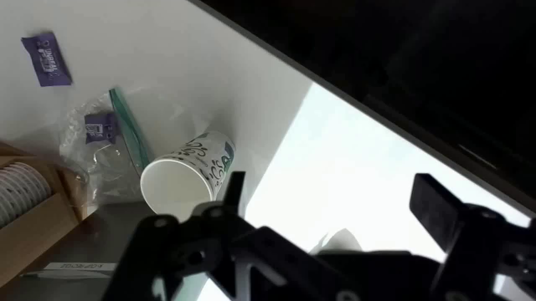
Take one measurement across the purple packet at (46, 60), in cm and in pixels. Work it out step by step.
Actual size ≈ 4.1 cm
Edge pixels: (33, 66), (60, 55)
Size in pixels = √((60 - 33)² + (66 - 55)²) = 29 px
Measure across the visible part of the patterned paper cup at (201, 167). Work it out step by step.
Actual size ≈ 13.8 cm
Edge pixels: (148, 205), (233, 145)
Size in pixels = √((233 - 148)² + (205 - 145)²) = 104 px
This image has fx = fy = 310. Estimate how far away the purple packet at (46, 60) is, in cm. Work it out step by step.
Depth = focal length · actual size / size in pixels = 310 · 4.1 / 29 = 43.8 cm
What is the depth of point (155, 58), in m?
0.419
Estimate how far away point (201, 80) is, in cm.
41.8
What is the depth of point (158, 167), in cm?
35.1
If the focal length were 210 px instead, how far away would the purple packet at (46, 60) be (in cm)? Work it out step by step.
Depth = focal length · actual size / size in pixels = 210 · 4.1 / 29 = 29.7 cm
